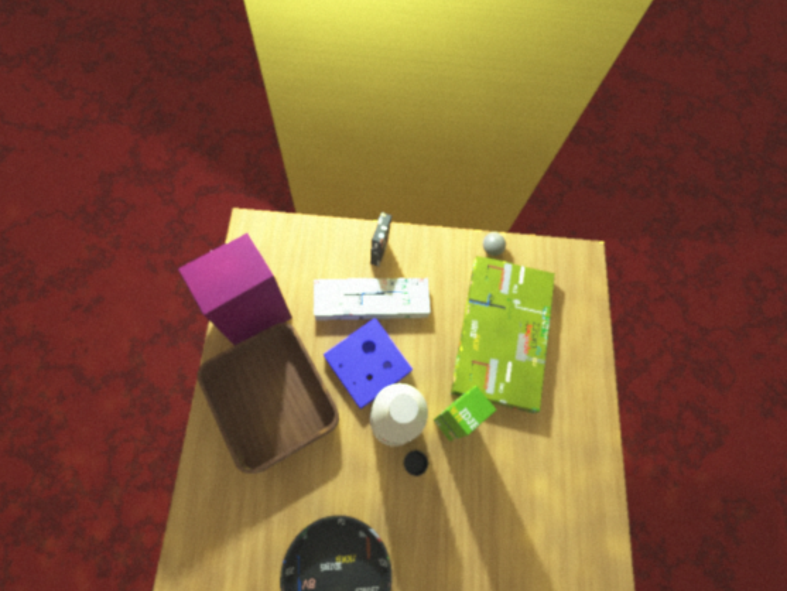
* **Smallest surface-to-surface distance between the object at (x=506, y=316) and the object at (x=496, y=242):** 1.0cm
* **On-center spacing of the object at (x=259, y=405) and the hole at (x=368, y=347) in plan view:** 14.1cm
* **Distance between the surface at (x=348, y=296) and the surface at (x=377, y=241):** 9.1cm
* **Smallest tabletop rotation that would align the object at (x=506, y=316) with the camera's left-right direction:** 78 deg
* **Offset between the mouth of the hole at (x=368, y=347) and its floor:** 1.3cm
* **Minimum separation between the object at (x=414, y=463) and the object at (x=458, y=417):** 3.8cm
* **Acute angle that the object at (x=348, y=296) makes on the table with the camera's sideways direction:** 2 deg
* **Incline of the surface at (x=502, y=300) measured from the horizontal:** 0 deg
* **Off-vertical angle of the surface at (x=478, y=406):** 90 deg
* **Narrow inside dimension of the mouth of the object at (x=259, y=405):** 12.6cm
